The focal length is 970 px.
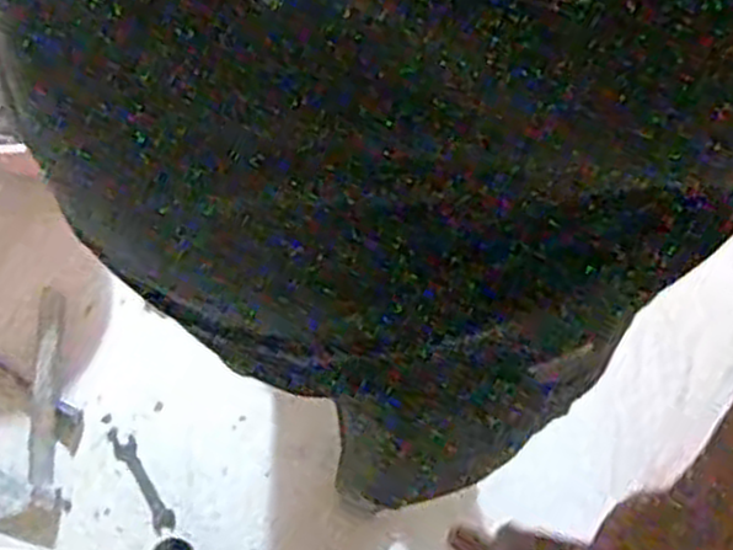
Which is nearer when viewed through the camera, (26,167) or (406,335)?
(406,335)

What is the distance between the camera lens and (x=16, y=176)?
1456mm

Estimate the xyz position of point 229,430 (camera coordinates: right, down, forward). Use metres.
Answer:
(-0.194, 0.220, 1.366)

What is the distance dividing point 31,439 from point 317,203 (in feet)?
3.42

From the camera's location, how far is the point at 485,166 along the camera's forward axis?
1.376 feet

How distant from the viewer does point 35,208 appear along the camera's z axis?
1456 mm

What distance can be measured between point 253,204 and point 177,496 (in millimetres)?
982

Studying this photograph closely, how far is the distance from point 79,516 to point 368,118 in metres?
1.05

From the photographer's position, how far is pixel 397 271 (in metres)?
0.44

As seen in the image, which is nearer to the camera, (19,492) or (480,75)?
(480,75)

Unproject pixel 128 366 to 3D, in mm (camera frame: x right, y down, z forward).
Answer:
(-346, 132, 1392)

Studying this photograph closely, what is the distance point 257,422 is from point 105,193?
0.97 m

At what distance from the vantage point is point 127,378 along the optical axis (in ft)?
4.55

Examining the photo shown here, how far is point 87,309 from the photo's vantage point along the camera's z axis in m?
1.40

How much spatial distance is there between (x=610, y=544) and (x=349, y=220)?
20.1 centimetres

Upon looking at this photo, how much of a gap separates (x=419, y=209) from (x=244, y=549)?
38.87 inches

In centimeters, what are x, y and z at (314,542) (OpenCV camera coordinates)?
(-7.2, 36.7, 133.0)

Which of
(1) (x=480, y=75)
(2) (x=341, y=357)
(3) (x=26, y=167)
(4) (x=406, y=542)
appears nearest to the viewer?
(1) (x=480, y=75)

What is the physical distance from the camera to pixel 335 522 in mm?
1345

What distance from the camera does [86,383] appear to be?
1378 mm

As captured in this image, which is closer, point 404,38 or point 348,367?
point 404,38

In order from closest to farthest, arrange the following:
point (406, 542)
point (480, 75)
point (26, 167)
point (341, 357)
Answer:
1. point (480, 75)
2. point (341, 357)
3. point (406, 542)
4. point (26, 167)

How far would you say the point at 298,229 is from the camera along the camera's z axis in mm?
444
